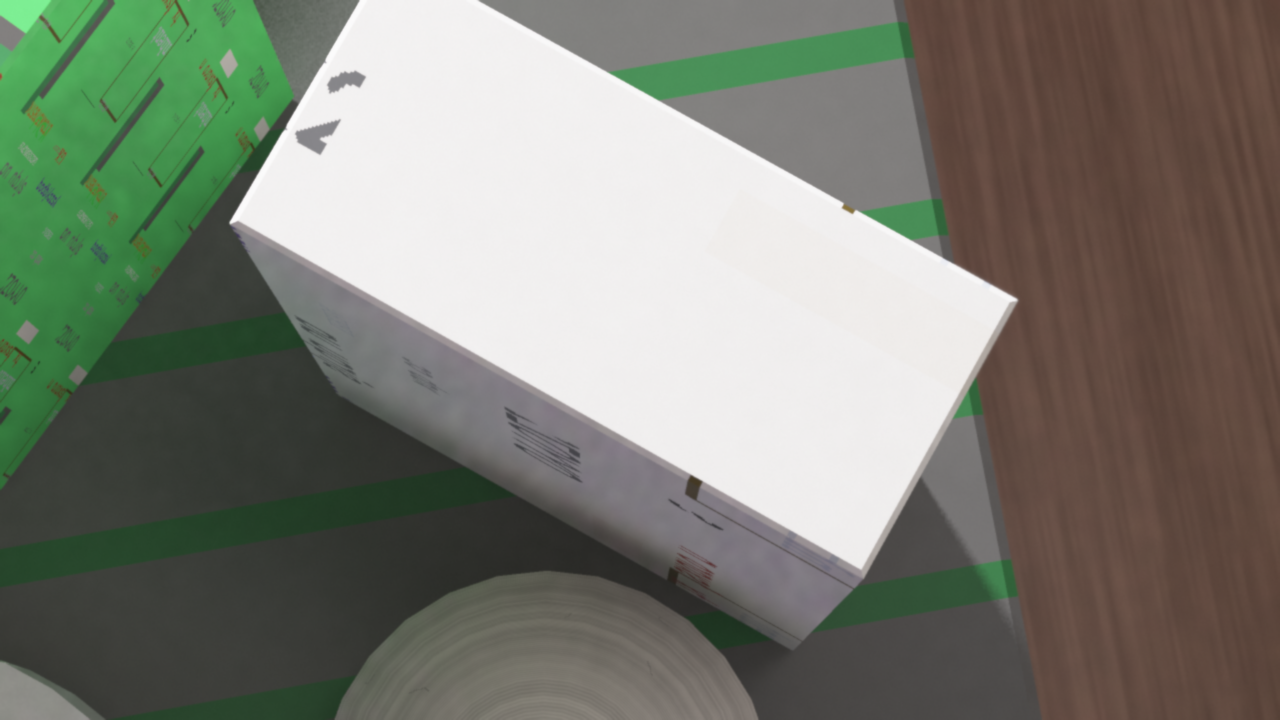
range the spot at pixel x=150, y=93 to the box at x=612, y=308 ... 11.5 centimeters
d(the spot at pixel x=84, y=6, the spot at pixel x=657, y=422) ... 9.6 centimeters
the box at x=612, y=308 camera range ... 42.9 centimeters
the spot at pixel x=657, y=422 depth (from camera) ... 42.7 centimeters
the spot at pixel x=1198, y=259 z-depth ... 141.4 centimeters
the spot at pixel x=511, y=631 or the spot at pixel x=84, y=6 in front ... The spot at pixel x=84, y=6
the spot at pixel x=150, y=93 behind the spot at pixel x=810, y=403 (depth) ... 8.9 centimeters
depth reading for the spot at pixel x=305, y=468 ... 59.7 centimeters
